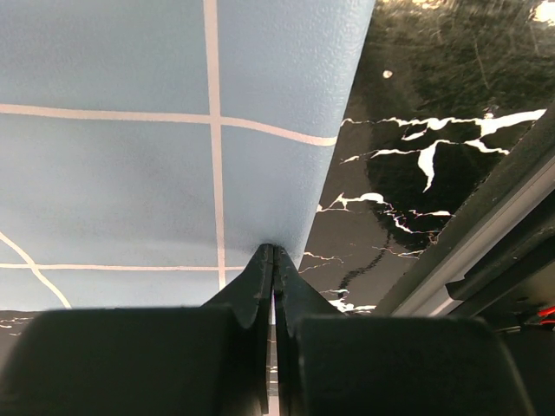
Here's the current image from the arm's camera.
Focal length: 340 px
distance from camera to pixel column 189, row 82	88 mm
deeper of pixel column 154, row 104 and pixel column 360, row 182	pixel column 360, row 182
pixel column 362, row 65 observed depth	86 mm
pixel column 414, row 117 to pixel column 360, row 182 dist	29 mm
pixel column 5, row 147 observed depth	102 mm
viewer distance to pixel column 414, row 117	99 mm
depth reading for pixel column 151, row 137	101 mm
